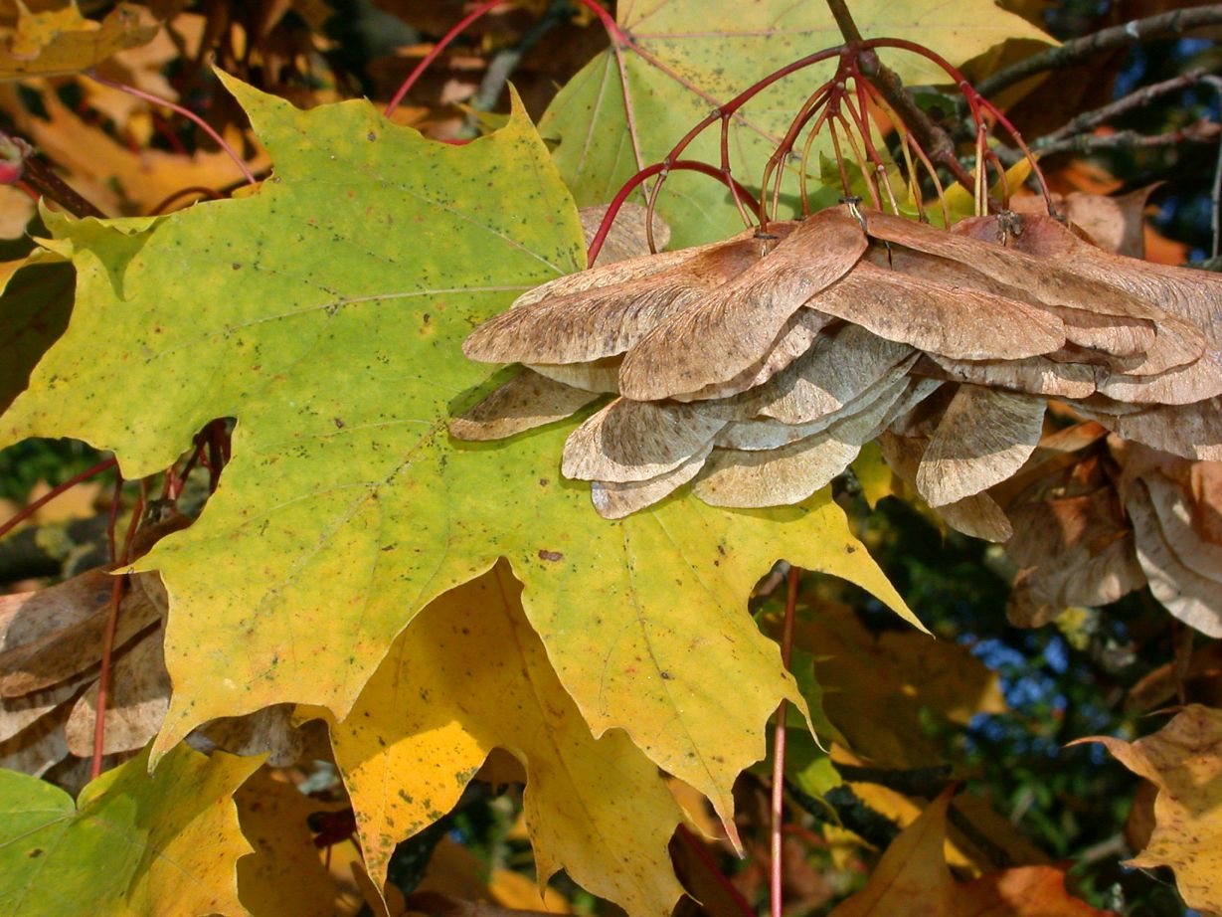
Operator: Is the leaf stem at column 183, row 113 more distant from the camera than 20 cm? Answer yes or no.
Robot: yes
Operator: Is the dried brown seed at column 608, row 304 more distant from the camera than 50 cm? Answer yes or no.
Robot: no
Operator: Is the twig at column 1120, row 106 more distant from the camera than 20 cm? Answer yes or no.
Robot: yes
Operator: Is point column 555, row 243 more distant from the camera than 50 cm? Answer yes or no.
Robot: no
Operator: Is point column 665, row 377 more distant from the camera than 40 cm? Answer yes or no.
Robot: no
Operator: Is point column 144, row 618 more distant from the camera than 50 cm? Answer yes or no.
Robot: no
